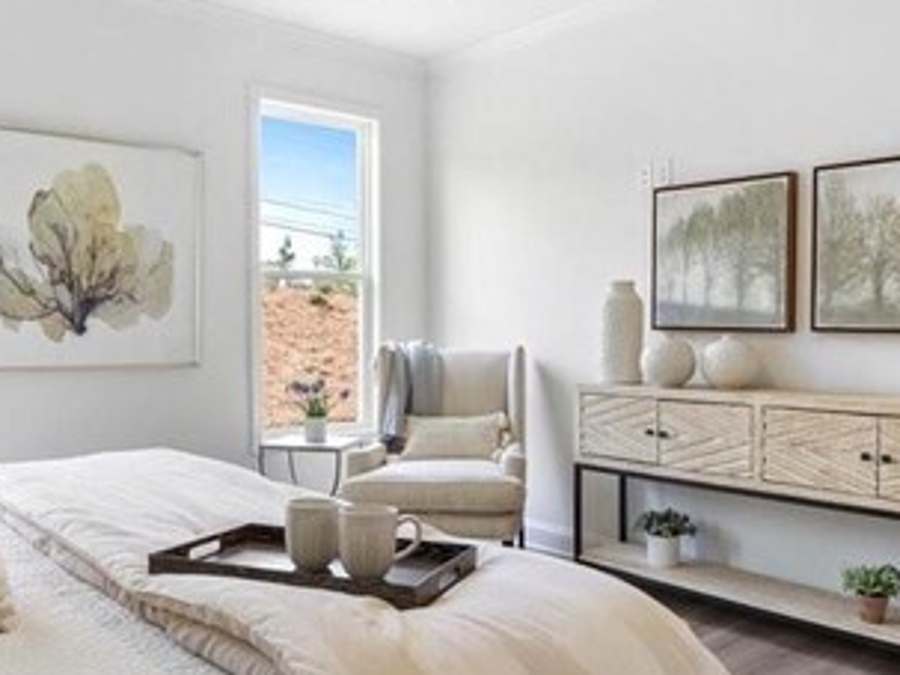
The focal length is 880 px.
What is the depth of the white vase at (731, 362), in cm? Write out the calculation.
Endpoints: (699, 364), (763, 364)
True span ≈ 24.7 cm
Span in the image = 763 - 699 = 64 px
Distance from the camera = focal length · true span / span in the image = 880 · 24.7 / 64 = 339.6 cm
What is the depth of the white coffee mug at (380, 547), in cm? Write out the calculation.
Endpoints: (337, 535), (423, 535)
True span ≈ 12.0 cm
Span in the image = 423 - 337 = 86 px
Distance from the camera = focal length · true span / span in the image = 880 · 12.0 / 86 = 122.8 cm
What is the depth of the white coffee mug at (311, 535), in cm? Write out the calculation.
Endpoints: (310, 495), (310, 575)
True span ≈ 11.7 cm
Span in the image = 575 - 495 = 80 px
Distance from the camera = focal length · true span / span in the image = 880 · 11.7 / 80 = 128.7 cm
